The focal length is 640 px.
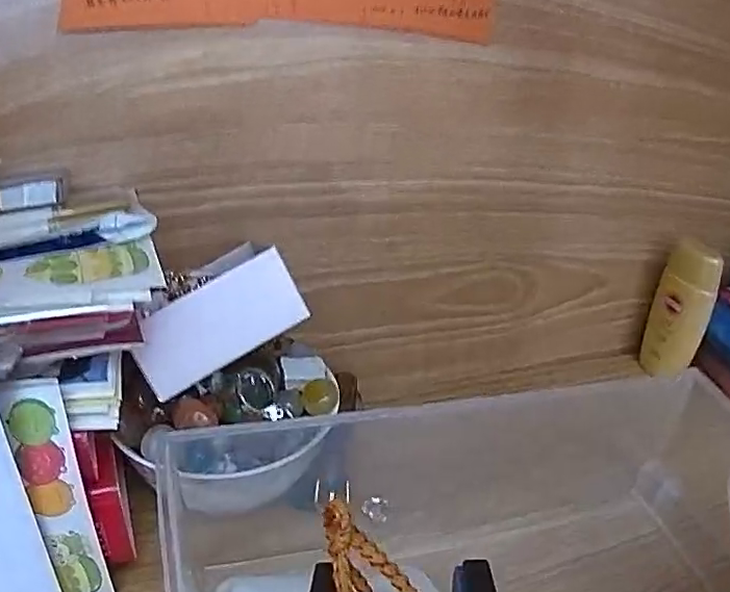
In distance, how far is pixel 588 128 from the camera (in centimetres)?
36.4

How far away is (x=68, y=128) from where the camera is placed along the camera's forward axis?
0.857 feet

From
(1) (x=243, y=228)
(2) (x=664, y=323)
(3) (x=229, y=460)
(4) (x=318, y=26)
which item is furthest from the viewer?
(2) (x=664, y=323)

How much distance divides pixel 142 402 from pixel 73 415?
0.159 feet

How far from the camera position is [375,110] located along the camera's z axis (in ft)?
1.03

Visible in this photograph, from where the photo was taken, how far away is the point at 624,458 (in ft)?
0.99

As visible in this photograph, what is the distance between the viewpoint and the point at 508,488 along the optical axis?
0.951 ft

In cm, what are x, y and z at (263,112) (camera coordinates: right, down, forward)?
(-4.8, -8.8, 29.4)

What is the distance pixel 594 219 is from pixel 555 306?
6.5 cm

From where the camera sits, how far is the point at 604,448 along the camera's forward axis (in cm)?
29.5

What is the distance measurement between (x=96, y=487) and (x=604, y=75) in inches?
13.55

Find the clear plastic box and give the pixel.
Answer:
(501, 426)

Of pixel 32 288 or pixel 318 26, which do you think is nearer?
pixel 32 288

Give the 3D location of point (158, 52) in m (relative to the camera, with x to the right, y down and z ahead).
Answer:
(-0.092, -0.112, 0.263)

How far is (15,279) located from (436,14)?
22.9 centimetres

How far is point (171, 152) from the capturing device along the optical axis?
11.25 inches

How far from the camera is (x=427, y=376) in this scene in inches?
15.58

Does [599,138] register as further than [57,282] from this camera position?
Yes
